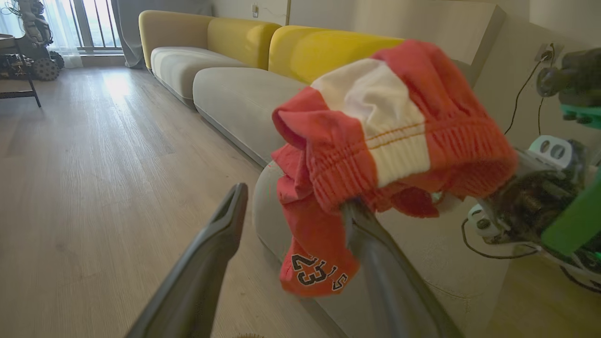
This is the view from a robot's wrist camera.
- The spot at (121,206) is how far from the camera, in millimetres? Reply in plain English.
- About 867 millimetres from the camera.
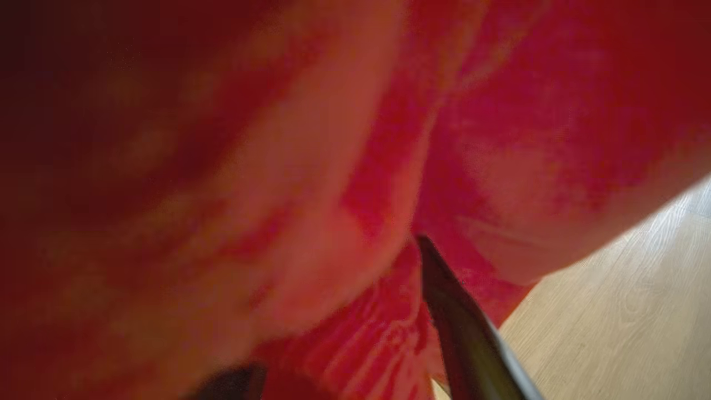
- The spot at (647,303) is how far from the camera, in millimetres? Reply in plain English.
- About 631 millimetres from the camera.
